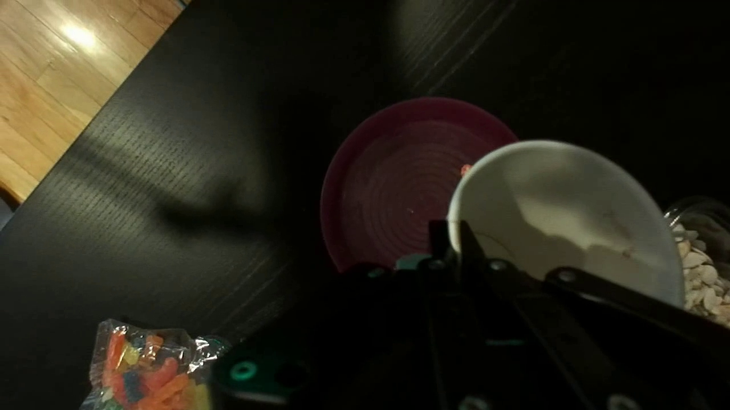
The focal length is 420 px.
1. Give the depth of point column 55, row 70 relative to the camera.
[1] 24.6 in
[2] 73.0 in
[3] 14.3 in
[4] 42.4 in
[4]
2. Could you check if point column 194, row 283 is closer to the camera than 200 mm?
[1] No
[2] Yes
[1]
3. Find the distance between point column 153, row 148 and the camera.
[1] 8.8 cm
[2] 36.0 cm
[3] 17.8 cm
[2]
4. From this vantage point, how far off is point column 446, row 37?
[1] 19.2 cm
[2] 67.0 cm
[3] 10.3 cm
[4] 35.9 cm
[4]
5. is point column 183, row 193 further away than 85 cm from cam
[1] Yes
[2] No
[2]
